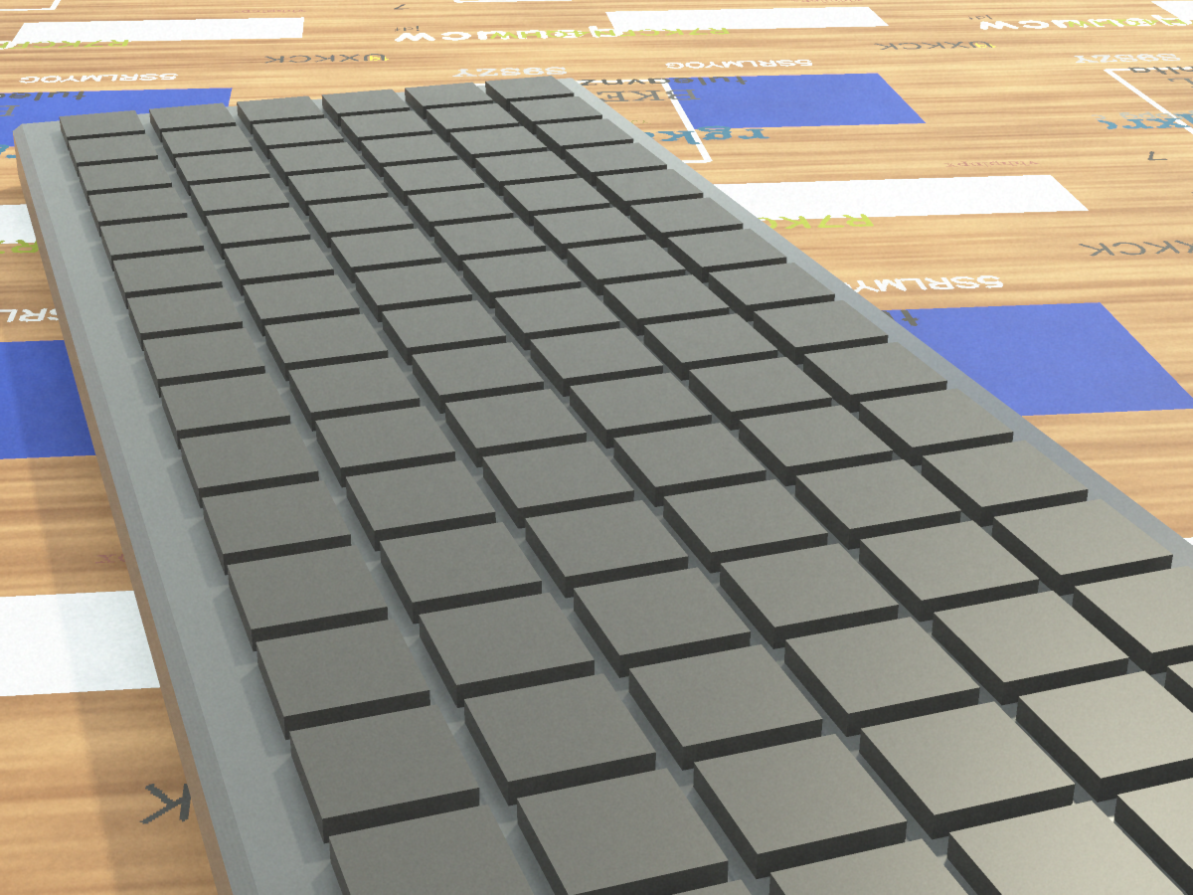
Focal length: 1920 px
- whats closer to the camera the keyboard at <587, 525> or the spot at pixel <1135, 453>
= keyboard at <587, 525>
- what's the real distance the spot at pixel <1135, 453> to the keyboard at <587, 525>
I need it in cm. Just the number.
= 10.5
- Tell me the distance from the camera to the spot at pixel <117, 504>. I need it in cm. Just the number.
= 26.4
